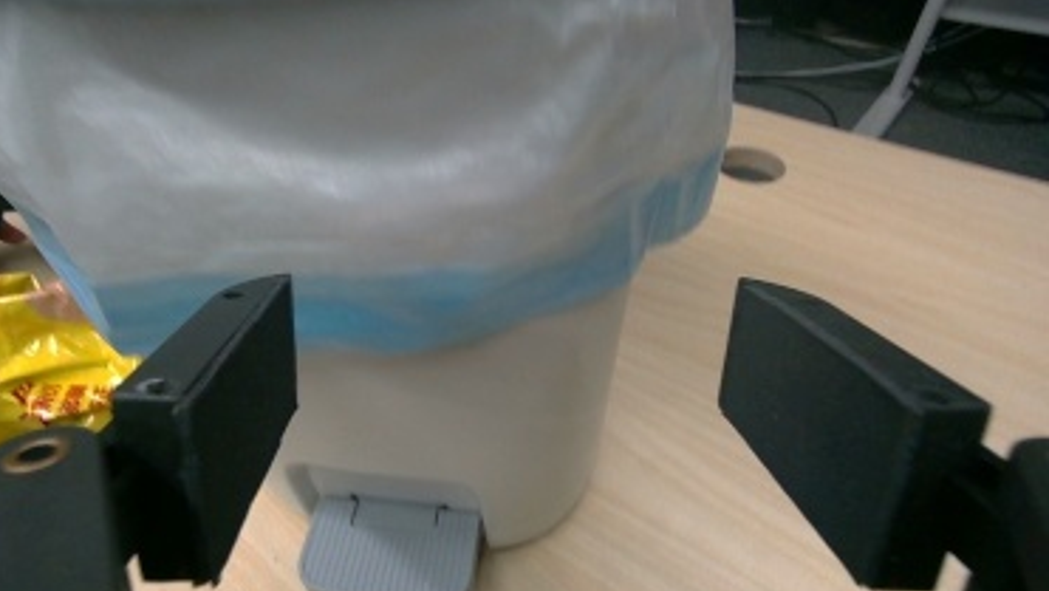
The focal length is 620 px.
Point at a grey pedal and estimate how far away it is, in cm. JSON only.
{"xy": [388, 555], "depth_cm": 23.4}
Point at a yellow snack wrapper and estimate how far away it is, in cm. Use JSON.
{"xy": [9, 369], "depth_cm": 27.8}
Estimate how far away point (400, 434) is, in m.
0.197
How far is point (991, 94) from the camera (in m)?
1.782
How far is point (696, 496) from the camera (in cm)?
27.1
